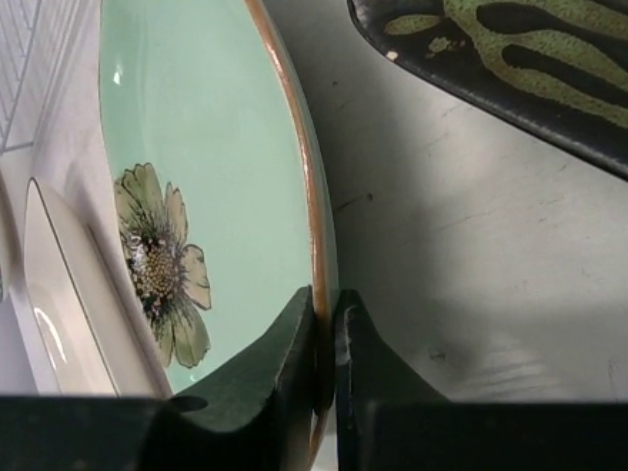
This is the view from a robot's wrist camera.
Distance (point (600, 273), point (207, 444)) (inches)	3.9
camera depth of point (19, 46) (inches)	18.1
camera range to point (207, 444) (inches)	1.4
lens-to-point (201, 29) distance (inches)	7.6
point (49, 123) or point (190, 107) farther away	point (49, 123)
